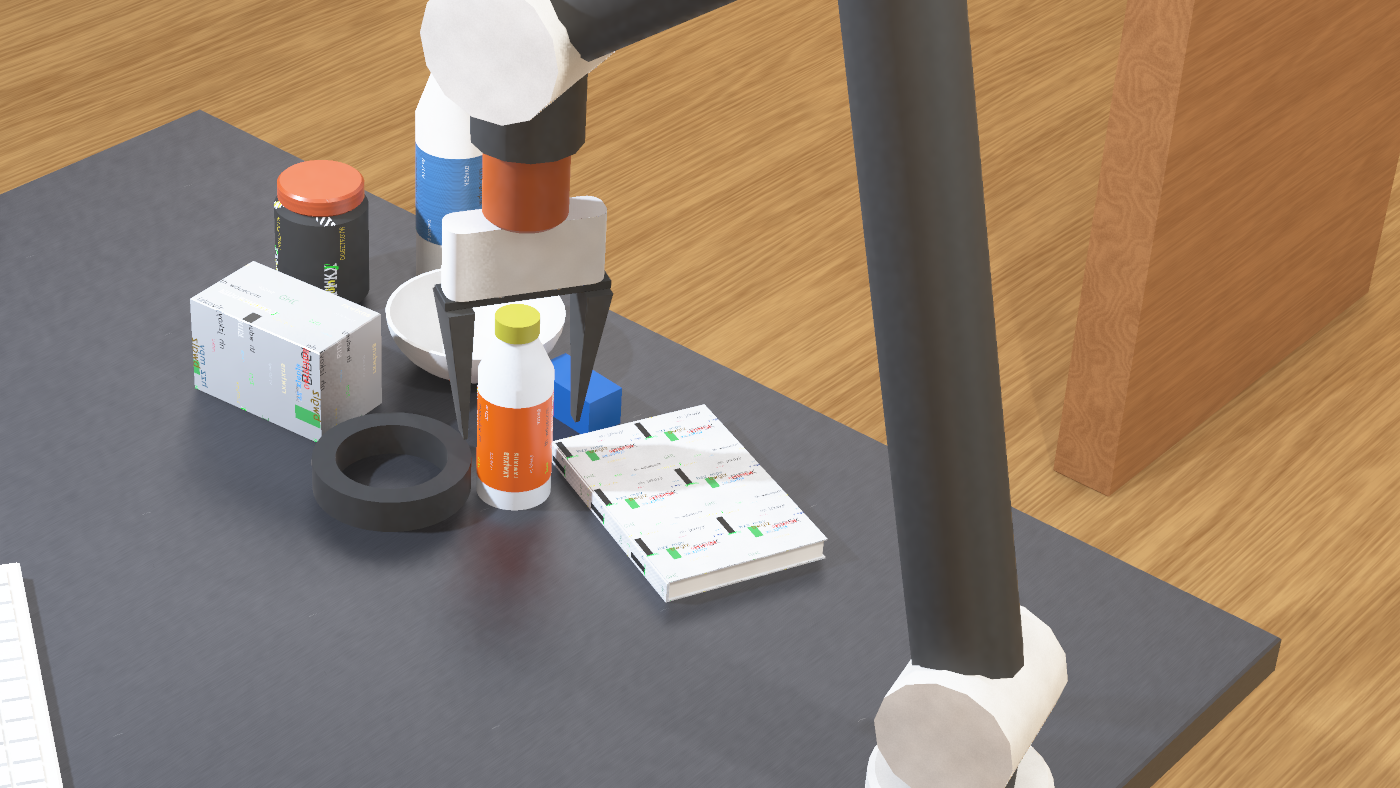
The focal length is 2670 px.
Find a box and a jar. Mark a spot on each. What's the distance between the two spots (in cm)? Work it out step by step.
Box: at (286, 350), depth ≈ 183.5 cm
Jar: at (323, 227), depth ≈ 195.4 cm
Difference in the image plane ≈ 9.2 cm
Depth difference = 195.4 - 183.5 = 11.9 cm
Total distance = √(difference in the image plane² + depth difference²) = √(9.2² + 11.9²) = 15.0 cm
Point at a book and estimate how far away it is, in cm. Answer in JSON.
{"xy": [687, 502], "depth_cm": 179.9}
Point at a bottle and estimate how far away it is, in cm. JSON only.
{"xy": [515, 413], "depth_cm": 176.4}
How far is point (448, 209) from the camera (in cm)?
200.0
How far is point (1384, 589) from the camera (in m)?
2.977
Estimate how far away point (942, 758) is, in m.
1.496
